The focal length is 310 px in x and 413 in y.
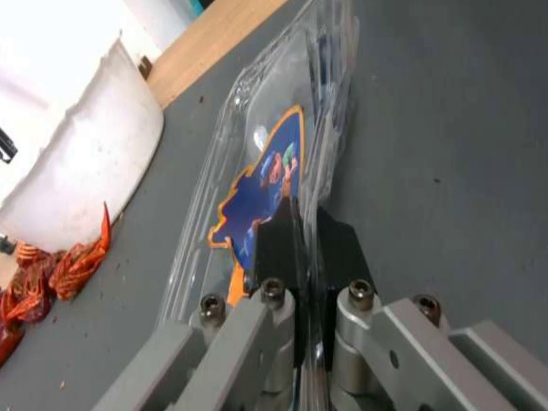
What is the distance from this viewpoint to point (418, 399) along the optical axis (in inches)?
2.65

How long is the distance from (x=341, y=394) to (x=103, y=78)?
310mm

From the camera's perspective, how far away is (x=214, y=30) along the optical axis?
0.454 meters

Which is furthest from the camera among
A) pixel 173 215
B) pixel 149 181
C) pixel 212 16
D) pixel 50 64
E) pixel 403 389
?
pixel 50 64

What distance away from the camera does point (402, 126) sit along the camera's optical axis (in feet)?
0.513

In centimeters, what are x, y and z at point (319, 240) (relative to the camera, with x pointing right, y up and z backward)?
(1.6, -1.0, -11.0)

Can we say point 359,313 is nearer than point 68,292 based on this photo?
Yes

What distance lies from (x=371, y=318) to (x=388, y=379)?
0.038 ft

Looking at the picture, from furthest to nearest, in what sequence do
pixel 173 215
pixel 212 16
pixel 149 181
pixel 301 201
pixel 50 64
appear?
1. pixel 50 64
2. pixel 212 16
3. pixel 149 181
4. pixel 173 215
5. pixel 301 201

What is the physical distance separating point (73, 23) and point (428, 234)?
2.106 ft

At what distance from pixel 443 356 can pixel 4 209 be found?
1.133ft

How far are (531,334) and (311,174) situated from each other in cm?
8.5

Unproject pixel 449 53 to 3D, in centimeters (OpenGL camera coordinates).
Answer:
(9.1, 6.0, -15.9)

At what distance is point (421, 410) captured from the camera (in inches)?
2.61

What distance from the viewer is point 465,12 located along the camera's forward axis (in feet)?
0.539

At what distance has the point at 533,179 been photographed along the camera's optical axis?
0.109 meters

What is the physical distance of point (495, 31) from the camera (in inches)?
5.78

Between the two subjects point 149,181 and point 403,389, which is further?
point 149,181

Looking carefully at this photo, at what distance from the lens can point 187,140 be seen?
1.043ft

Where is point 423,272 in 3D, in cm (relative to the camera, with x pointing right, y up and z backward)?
(5.7, -1.9, -11.7)

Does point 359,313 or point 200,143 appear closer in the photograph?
point 359,313

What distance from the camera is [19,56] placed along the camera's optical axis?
62.2 centimetres
